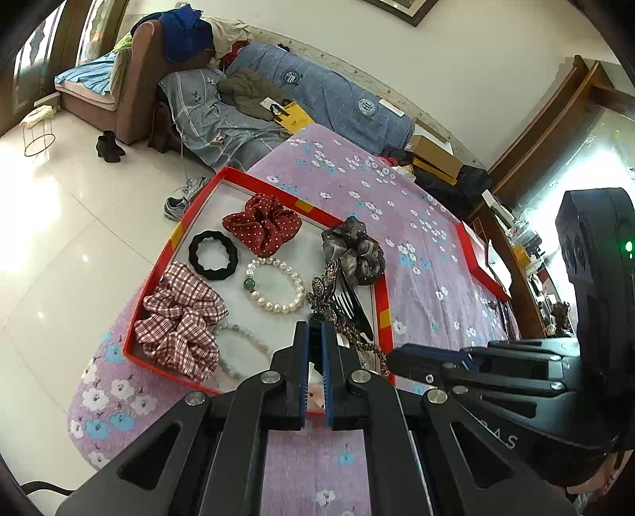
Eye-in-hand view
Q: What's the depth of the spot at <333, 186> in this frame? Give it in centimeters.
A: 48.2cm
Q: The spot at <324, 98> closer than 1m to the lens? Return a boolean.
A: false
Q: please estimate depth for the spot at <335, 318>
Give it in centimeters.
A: 24.5cm
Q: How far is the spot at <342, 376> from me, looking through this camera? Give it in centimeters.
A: 8.0cm
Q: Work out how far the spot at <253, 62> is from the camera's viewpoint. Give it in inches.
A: 50.3in
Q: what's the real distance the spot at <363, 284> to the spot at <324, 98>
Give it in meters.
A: 1.582m
